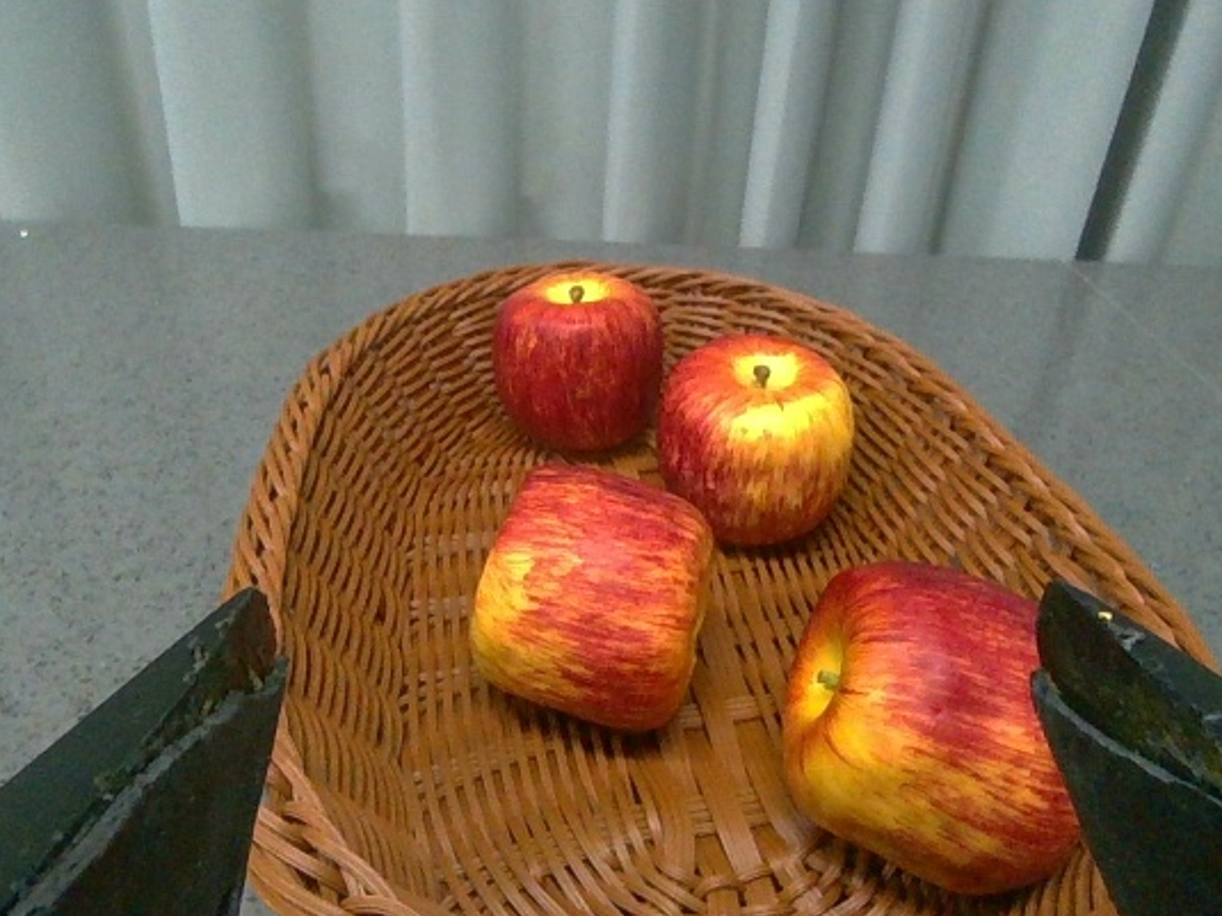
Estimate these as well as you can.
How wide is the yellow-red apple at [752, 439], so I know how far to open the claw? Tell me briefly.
6.7 cm, roughly.
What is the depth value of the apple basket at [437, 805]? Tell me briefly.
Roughly 23.7 cm.
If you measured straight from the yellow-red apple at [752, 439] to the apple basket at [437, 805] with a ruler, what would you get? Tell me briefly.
It's about 14.6 cm.
